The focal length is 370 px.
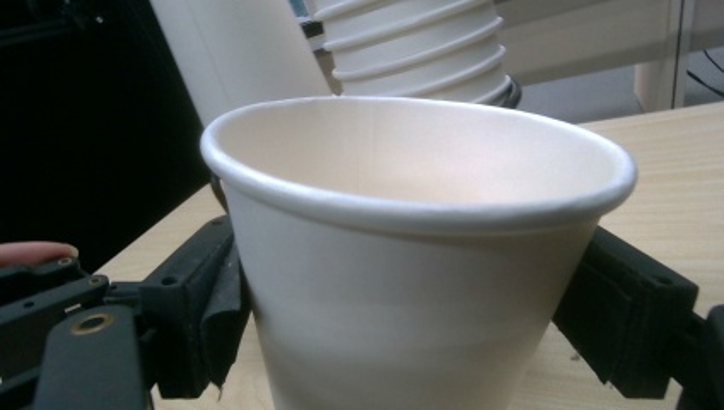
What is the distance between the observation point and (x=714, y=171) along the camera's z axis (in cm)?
27.3

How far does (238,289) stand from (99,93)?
1.467 meters

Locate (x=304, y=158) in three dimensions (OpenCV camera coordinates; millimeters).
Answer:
(-15, -12, 97)

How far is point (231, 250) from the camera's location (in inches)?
3.17

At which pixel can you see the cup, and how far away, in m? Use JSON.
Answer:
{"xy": [410, 257], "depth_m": 0.048}

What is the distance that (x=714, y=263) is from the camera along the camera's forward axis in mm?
211

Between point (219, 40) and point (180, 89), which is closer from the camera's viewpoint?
point (219, 40)

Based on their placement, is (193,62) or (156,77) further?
(156,77)

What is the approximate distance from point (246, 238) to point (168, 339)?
0.070ft

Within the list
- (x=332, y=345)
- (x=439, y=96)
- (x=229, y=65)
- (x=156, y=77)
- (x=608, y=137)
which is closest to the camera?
(x=332, y=345)

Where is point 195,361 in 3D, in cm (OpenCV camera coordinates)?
(-2.9, 2.7, 6.4)

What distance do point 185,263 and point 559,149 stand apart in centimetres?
8.0

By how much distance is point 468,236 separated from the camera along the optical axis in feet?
0.149

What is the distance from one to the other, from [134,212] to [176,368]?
146.1cm

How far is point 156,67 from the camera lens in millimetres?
1315

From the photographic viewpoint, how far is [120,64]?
4.088 feet

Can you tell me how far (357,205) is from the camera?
0.148ft

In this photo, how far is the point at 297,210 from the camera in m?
0.048
